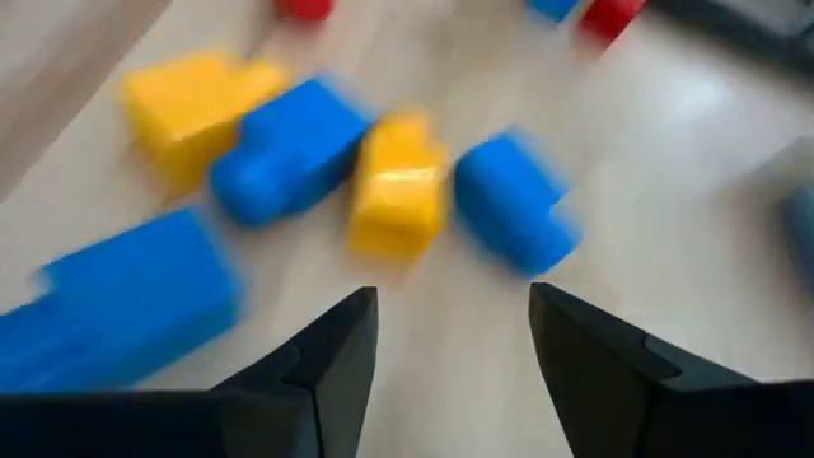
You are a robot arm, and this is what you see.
Judging by the image, how wide do you think the small blue brick at 510,188 is? A rough figure will do.
6cm
How far away from the viewer does the yellow block at 191,96 sit? A rough figure will do.
14cm
From the camera's point of view, which is nearer: the blue block at 140,300 or the small blue brick at 510,188?
The blue block
